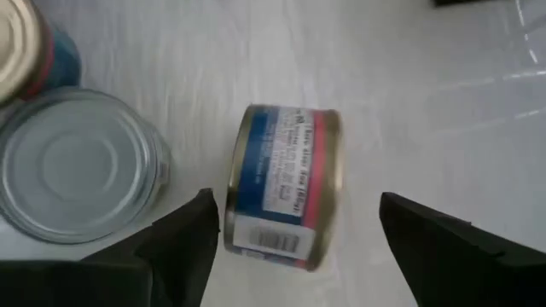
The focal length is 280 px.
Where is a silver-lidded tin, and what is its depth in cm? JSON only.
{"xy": [285, 184], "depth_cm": 10.8}
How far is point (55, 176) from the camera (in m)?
0.15
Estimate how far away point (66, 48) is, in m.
0.17
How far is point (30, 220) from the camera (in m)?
0.14
